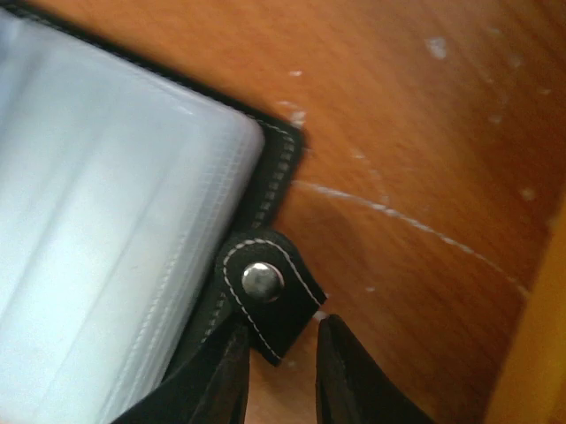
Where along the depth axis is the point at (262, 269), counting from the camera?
about 8.4 cm

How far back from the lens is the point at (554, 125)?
about 10.4 cm

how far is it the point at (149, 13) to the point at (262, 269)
about 7.7 cm

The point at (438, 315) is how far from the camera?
about 10.5 cm

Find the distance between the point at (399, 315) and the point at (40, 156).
about 11.4 cm

